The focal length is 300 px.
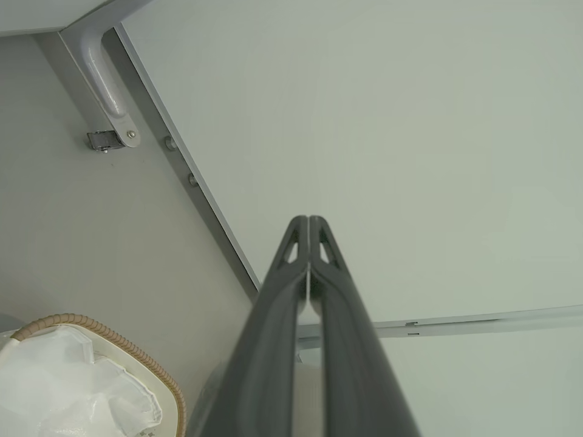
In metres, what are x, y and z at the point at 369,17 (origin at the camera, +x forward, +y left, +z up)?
(0.463, -0.127, 0.328)

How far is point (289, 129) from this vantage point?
599 mm

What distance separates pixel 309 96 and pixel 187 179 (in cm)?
40.2

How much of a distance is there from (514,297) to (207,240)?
801 millimetres

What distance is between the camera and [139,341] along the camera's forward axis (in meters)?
0.569

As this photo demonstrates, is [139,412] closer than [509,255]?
Yes

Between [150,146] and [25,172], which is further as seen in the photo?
[150,146]

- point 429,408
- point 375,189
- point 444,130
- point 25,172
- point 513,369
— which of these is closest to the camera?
point 25,172

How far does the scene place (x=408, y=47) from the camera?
0.474 meters

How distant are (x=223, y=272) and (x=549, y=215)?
786 millimetres

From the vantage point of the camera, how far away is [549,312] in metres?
0.720

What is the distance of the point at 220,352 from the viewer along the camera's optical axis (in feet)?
2.547

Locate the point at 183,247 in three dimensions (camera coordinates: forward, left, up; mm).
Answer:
(721, 260, -70)

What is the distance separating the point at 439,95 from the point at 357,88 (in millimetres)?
144

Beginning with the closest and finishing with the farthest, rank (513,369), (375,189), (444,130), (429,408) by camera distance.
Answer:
(444,130) → (375,189) → (513,369) → (429,408)

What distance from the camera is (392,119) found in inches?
21.50

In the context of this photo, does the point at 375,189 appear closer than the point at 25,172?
No

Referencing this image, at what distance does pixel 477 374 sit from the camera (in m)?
0.905

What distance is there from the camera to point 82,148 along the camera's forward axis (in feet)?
1.741

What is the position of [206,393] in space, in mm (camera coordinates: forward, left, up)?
(689, 195, -403)

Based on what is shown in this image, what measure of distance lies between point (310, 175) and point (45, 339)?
0.503 m

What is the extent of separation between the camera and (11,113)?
16.98 inches

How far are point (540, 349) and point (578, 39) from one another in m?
0.790
